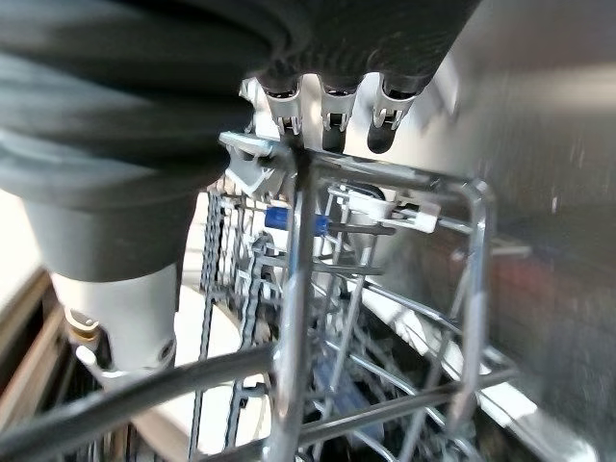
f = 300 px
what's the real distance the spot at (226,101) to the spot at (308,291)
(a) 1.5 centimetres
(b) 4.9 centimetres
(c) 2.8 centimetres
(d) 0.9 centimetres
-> b
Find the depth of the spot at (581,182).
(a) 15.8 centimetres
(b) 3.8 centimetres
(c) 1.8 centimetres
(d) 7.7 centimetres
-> a
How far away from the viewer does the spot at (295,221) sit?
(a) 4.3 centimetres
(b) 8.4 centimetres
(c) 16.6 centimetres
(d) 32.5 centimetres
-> b
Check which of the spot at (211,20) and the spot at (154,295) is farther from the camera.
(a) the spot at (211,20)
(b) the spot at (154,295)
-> b
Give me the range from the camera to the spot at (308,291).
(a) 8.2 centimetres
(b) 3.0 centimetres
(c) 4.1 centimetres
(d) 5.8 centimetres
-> a
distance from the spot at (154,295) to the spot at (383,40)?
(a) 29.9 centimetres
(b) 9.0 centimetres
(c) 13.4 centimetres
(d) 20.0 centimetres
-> b
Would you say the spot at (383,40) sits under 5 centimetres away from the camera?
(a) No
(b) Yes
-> a
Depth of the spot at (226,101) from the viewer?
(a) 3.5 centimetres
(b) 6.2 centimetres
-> b
